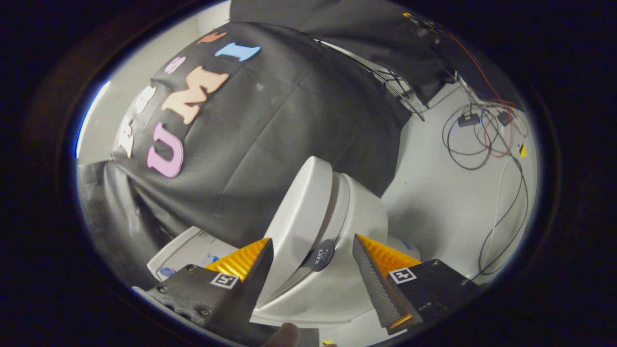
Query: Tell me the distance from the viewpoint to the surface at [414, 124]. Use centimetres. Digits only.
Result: 78.4
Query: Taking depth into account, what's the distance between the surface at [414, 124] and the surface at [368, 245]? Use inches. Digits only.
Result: 39.5
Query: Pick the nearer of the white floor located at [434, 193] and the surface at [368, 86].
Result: white floor located at [434, 193]
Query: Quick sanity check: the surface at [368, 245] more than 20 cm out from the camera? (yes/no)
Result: no
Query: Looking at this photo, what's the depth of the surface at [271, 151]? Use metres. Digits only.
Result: 0.687
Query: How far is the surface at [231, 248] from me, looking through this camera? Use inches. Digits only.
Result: 19.2
